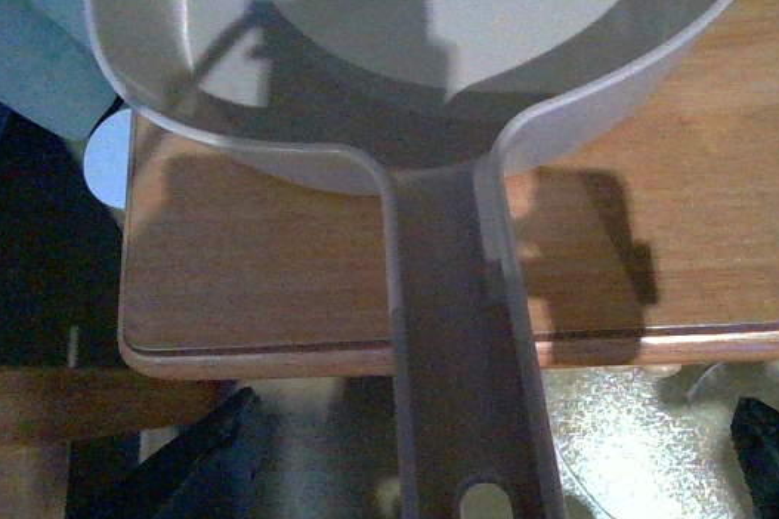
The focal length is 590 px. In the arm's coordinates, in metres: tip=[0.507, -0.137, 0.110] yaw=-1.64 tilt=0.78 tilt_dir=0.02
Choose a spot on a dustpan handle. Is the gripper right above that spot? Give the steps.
Dustpan handle: at (448, 373)
Where the gripper would land: (493, 419)
Gap right in the image ≈ -0.010 m
Gap up in the image ≈ 0.010 m
Image right, in the arm's axes = (cos(yaw), sin(yaw)) = (cos(-1.64), sin(-1.64)) = (-0.069, -0.998)
Image up, in the arm's axes = (-sin(yaw), cos(yaw)) = (0.998, -0.069)
Move = gap right × image right + gap up × image up = -0.010 × (-0.069, -0.998) + 0.010 × (0.998, -0.069) = (0.011, 0.009) m
Target = tip + move = (0.507, -0.137) + (0.011, 0.009) = (0.518, -0.128) m
Length of the move = √(0.011² + 0.009²) = 0.014 m
Lined up (within 0.02 m)? 0.014 < 0.02, so yes
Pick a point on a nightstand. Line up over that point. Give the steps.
Nightstand: at (741, 224)
Where the gripper would land: (493, 419)
Gap right in the image ≈ 0.084 m
Gap up in the image ≈ 0.068 m
Image right, in the arm's axes = (cos(yaw), sin(yaw)) = (cos(-1.64), sin(-1.64)) = (-0.069, -0.998)
Image up, in the arm's axes = (-sin(yaw), cos(yaw)) = (0.998, -0.069)
Move = gap right × image right + gap up × image up = 0.084 × (-0.069, -0.998) + 0.068 × (0.998, -0.069) = (0.062, -0.089) m
Target = tip + move = (0.507, -0.137) + (0.062, -0.089) = (0.569, -0.226) m
Length of the move = √(0.062² + (-0.089)²) = 0.108 m
Lined up before moving (within 0.02 m)? 0.108 ≥ 0.02, so no
